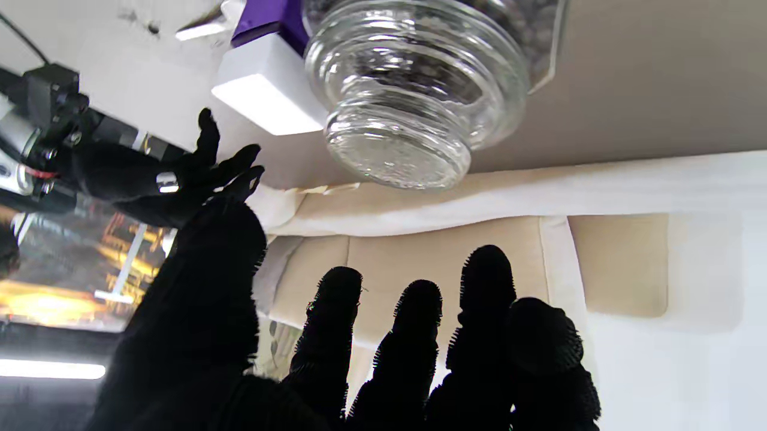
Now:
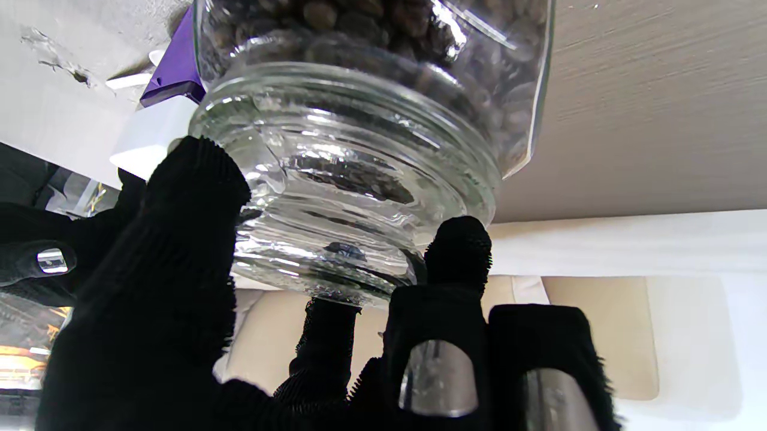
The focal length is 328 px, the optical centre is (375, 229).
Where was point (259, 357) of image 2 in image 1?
[303, 293]
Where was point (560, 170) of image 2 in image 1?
[592, 112]
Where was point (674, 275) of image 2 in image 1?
[693, 211]
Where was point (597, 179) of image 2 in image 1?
[627, 121]
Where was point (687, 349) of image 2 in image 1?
[696, 275]
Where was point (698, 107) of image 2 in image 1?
[725, 44]
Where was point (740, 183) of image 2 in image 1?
[766, 122]
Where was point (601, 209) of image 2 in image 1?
[630, 153]
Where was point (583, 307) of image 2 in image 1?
[604, 242]
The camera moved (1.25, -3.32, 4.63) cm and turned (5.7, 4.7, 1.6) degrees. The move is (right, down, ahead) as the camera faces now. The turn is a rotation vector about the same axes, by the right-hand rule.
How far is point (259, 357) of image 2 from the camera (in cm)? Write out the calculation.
In image 1: (303, 293)
Lens distortion: small
Corrected for the turn = (303, 293) rotated by (-5.7, -4.7, -1.6) degrees = (274, 332)
Disparity in y = 332 - 357 = -25 px
Pixels from centre = 332 - 229 = 103 px
Depth = (focal length · move down - pixels from centre · move ahead) / disparity = (328 · (-3.32) - 103 · 4.63) / (-25) = (-1088.96 - 476.89) / (-25) = -1565.85 / (-25) = 62.6 cm
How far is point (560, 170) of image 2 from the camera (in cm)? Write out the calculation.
In image 1: (592, 112)
Lens distortion: small
Corrected for the turn = (592, 112) rotated by (-5.7, -4.7, -1.6) degrees = (547, 147)
Disparity in y = 147 - 170 = -23 px
Pixels from centre = 147 - 229 = -82 px
Depth = (focal length · move down - pixels from centre · move ahead) / disparity = (328 · (-3.32) - (-82) · 4.63) / (-23) = (-1088.96 - (-379.66)) / (-23) = -709.3 / (-23) = 30.8 cm
